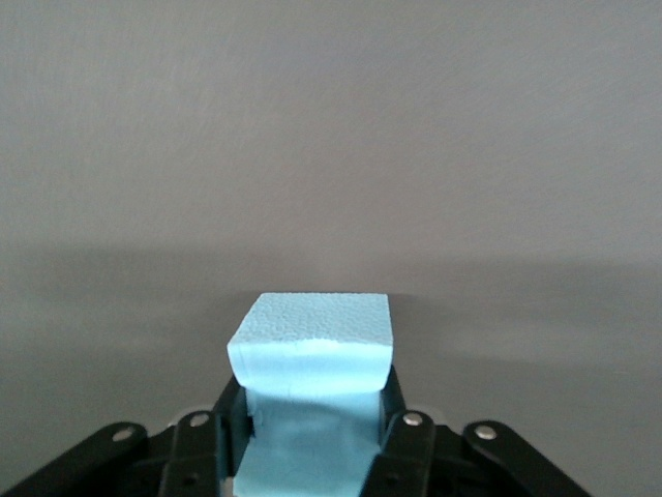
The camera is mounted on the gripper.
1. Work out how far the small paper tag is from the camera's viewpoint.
I don't see any small paper tag in this image.
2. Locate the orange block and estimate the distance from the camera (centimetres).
I don't see an orange block.
